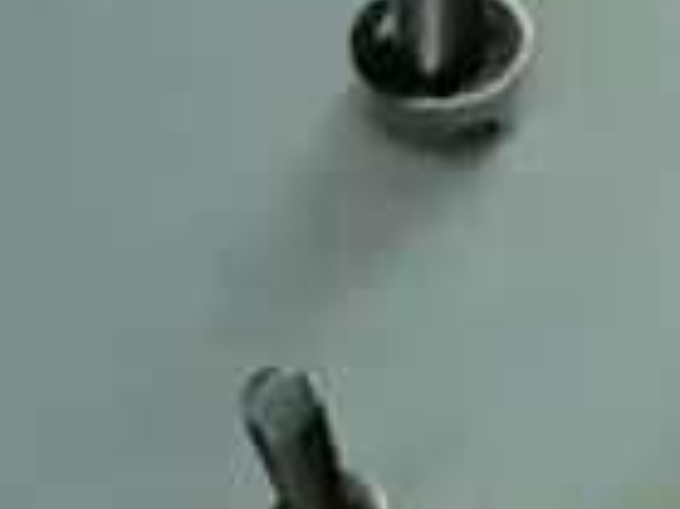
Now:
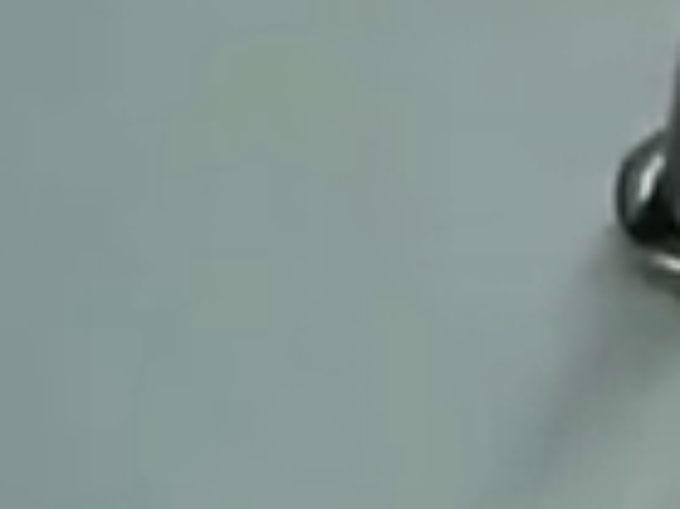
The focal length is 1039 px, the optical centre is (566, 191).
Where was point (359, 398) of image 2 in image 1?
[108, 245]
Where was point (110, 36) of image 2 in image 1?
out of view
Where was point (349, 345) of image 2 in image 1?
[104, 196]
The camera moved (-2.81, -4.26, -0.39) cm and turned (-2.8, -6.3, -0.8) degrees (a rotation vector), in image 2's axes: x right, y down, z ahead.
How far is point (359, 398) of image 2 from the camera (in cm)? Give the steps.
Match in image 1: (108, 245)
Lens distortion: too large to triangulate
Depth: about 20.8 cm
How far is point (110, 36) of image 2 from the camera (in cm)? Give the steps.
Match in image 1: out of view, so can't triangulate
Depth: about 26.1 cm
